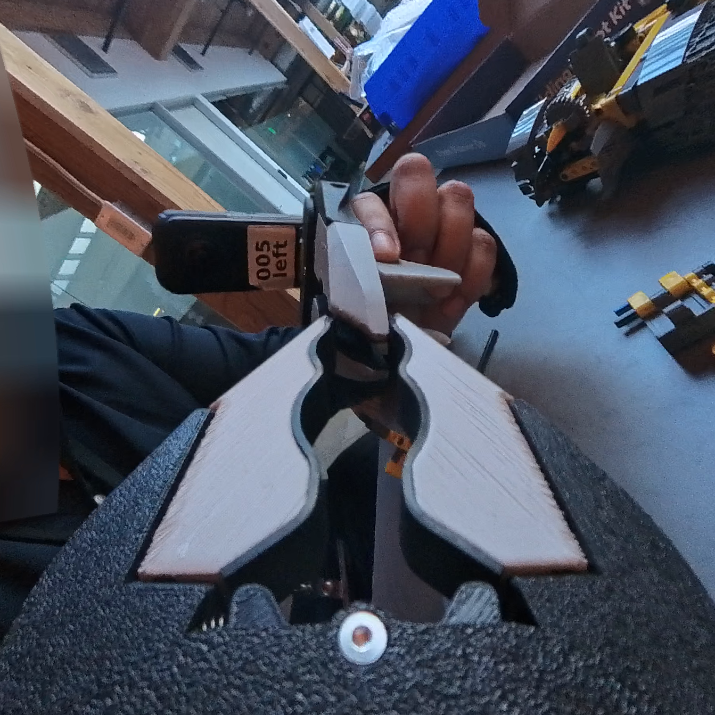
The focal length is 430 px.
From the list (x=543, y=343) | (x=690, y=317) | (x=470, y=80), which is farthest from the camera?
(x=470, y=80)

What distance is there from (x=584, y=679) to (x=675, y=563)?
2.8 centimetres

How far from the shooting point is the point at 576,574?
6.2 cm

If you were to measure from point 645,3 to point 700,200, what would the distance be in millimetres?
317

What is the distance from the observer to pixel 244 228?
9.78 inches

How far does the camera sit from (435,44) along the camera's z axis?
2.445 ft

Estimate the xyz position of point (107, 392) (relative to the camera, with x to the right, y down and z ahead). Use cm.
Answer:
(-20.5, 2.8, 35.5)

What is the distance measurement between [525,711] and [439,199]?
21.3cm

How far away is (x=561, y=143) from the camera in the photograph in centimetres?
28.7

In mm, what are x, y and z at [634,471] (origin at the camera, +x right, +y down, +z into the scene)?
(114, 47, 173)

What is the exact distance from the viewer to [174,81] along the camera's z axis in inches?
180.28

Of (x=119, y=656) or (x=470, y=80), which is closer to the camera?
(x=119, y=656)

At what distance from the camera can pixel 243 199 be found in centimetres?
471.3

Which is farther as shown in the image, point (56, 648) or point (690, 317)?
point (690, 317)

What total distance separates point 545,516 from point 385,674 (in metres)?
0.04

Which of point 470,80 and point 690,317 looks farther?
point 470,80

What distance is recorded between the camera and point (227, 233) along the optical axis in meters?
0.24

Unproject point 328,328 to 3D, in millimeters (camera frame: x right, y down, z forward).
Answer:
(-8, -8, 124)

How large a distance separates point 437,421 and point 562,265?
10.13 inches

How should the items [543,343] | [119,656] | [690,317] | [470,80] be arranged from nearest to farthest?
[119,656]
[690,317]
[543,343]
[470,80]

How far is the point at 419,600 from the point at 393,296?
156mm

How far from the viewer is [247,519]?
0.230ft

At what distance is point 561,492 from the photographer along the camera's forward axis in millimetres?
75
